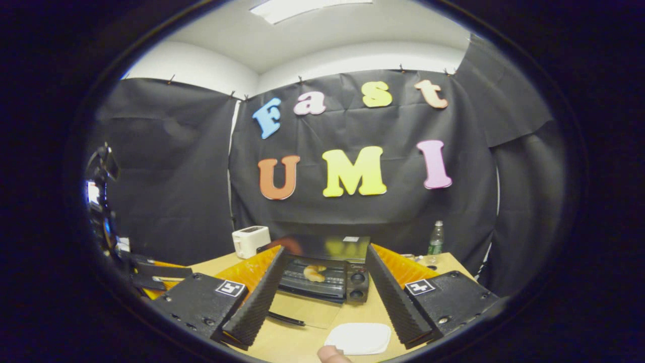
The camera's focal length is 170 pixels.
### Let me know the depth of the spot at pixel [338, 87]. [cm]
Looks like 102.0cm.

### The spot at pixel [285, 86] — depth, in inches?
Around 46.0in.

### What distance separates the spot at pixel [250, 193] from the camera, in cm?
It's 107.5cm away.

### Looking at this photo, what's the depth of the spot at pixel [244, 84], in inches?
I'd say 69.1in.

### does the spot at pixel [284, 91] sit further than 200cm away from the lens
No

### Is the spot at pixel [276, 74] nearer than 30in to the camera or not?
No

